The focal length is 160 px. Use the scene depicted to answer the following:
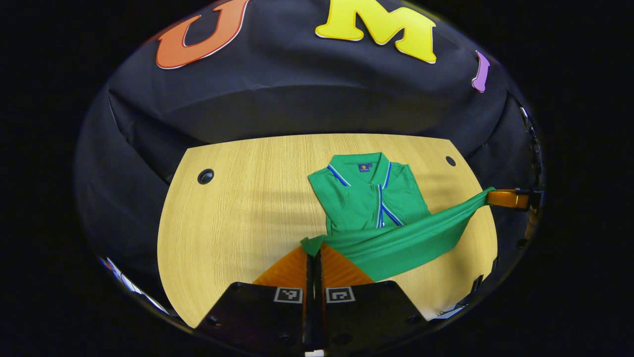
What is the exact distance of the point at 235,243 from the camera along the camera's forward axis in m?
0.23

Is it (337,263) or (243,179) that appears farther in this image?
(243,179)

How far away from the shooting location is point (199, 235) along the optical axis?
0.750ft

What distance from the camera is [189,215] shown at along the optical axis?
250mm

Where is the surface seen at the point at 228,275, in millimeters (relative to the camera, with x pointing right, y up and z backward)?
(-147, -180, -191)

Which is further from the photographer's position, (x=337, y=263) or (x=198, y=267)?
(x=198, y=267)

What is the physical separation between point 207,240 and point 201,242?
1.8cm

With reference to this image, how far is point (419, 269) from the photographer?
188 millimetres

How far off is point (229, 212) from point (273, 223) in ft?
0.30

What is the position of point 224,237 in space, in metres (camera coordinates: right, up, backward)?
(-0.163, -0.114, -0.233)

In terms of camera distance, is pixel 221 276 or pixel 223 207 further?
pixel 223 207

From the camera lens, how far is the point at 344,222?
0.25 metres

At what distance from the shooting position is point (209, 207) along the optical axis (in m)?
0.27

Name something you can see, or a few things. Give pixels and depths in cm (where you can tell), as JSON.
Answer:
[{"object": "wooden table", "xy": [237, 198], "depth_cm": 27.8}, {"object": "green shirt", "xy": [369, 201]}]

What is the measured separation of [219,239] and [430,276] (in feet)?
1.29

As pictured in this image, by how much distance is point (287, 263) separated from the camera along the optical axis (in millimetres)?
100

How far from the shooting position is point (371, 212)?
0.847 ft

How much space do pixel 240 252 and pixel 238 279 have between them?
0.06 metres
